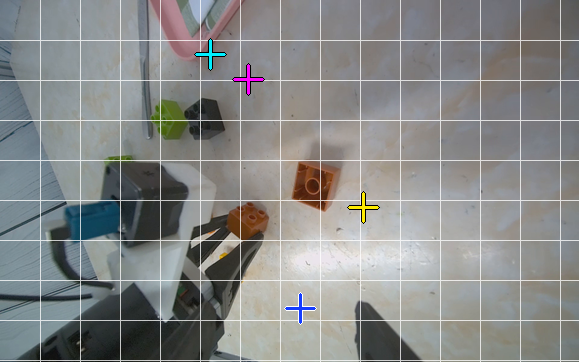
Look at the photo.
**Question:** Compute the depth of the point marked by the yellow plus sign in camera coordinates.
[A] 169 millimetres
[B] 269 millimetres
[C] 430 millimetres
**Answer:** [A] 169 millimetres

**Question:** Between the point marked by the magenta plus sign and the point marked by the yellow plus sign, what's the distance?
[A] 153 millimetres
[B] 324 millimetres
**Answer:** [A] 153 millimetres

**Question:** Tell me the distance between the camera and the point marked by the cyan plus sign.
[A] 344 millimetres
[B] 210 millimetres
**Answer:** [B] 210 millimetres

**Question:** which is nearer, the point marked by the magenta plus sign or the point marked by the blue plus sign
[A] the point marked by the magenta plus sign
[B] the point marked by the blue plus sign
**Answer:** [A] the point marked by the magenta plus sign

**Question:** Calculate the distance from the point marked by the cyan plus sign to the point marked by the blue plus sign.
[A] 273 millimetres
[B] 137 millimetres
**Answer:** [A] 273 millimetres

